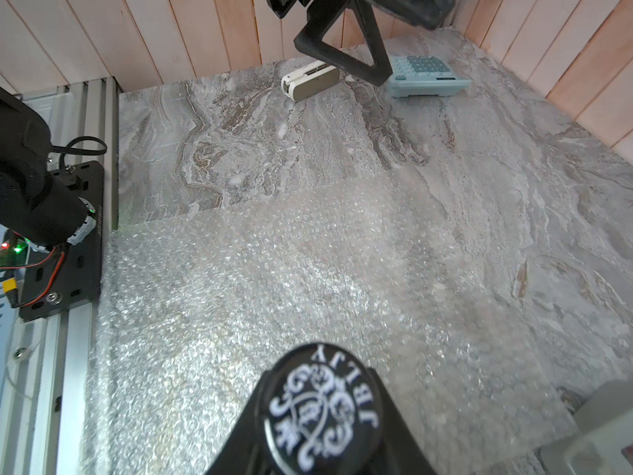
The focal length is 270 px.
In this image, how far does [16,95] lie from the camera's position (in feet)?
1.497

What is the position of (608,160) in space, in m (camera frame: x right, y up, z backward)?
(0.435, 0.108, -0.386)

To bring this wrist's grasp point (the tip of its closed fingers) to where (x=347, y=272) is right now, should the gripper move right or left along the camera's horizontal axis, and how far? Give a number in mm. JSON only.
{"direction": "right", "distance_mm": 33}

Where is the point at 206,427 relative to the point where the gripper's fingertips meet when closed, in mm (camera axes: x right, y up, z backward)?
(-96, -103, -136)

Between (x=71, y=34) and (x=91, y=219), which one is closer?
(x=91, y=219)

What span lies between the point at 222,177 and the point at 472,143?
378mm

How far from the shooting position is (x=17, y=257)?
0.299 metres

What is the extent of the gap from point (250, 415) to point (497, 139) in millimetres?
494

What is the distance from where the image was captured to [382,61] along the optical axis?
0.690 feet

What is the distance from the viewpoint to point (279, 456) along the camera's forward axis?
2.13 inches

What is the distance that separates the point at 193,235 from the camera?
1.061ft

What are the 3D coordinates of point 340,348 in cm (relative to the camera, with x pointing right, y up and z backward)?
(0.6, -2.6, -6.7)

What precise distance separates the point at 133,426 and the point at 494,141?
1.810 ft

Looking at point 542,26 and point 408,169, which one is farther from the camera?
point 542,26

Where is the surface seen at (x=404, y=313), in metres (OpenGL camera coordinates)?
(0.092, -0.074, -0.278)

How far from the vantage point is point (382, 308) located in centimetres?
28.1

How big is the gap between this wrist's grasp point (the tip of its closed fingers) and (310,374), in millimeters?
38

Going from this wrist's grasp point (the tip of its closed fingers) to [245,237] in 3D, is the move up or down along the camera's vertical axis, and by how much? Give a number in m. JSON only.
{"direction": "up", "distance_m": 0.050}

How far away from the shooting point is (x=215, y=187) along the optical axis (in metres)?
0.364

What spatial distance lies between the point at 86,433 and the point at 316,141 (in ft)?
1.297

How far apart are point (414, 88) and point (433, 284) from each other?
318mm

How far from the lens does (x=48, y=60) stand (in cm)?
44.1

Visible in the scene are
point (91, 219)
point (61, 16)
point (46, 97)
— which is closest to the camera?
point (91, 219)

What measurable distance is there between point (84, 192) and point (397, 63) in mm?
519

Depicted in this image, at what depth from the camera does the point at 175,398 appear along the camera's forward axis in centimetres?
24.3

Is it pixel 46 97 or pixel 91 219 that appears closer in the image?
pixel 91 219

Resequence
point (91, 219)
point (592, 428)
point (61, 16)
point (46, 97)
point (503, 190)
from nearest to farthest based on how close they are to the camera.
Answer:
point (592, 428) → point (91, 219) → point (503, 190) → point (61, 16) → point (46, 97)
